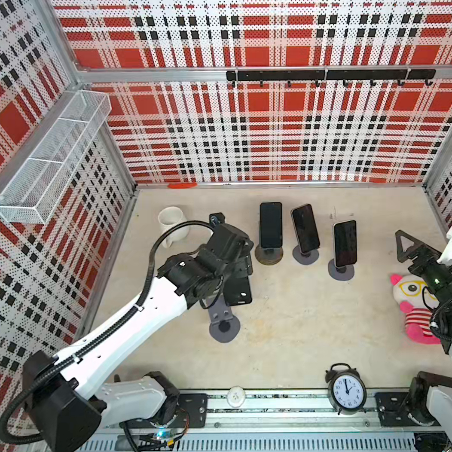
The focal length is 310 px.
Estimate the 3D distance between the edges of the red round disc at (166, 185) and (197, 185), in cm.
12.5
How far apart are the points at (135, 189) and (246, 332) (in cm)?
74.5
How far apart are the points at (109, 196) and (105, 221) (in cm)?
9.2
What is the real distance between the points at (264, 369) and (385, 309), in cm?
38.3
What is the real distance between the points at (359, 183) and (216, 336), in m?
0.816
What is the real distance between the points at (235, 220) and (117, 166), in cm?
47.4
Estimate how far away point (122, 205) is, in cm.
123.4
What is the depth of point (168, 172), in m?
1.244
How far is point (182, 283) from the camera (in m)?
0.501
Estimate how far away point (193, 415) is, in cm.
74.0
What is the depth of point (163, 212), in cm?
103.7
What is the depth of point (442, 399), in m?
0.604
